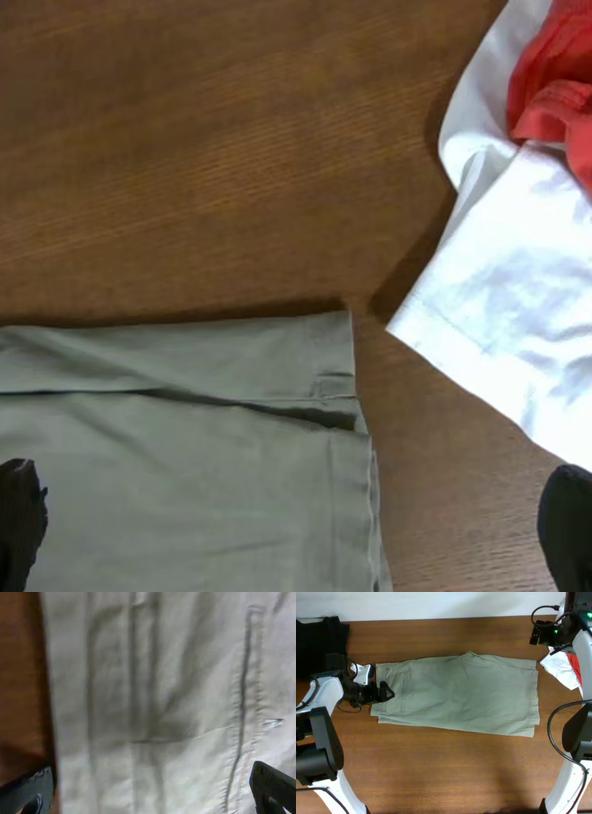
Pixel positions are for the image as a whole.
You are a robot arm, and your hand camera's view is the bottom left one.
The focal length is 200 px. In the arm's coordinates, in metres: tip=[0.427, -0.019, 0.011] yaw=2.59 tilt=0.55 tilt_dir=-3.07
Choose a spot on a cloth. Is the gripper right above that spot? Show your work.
Cloth: pixel (190, 682)
Spot straight below the gripper: (132, 754)
Offset right in the image ≈ 0.039 m
Offset up in the image ≈ 0.040 m
Image right, in the arm's axes = (cos(yaw), sin(yaw)) = (cos(2.59), sin(2.59)) = (-0.852, 0.524)
Image up, in the arm's axes = (-sin(yaw), cos(yaw)) = (-0.524, -0.852)
Move = offset right × image right + offset up × image up = 0.039 × (-0.852, 0.524) + 0.040 × (-0.524, -0.852) = (-0.054, -0.014) m
New position = tip + move = (0.427, -0.019) + (-0.054, -0.014) = (0.373, -0.033) m
Distance to move = √((-0.054)² + (-0.014)²) = 0.056 m
Lined up (within 0.02 m)? 0.056 ≥ 0.02, so no
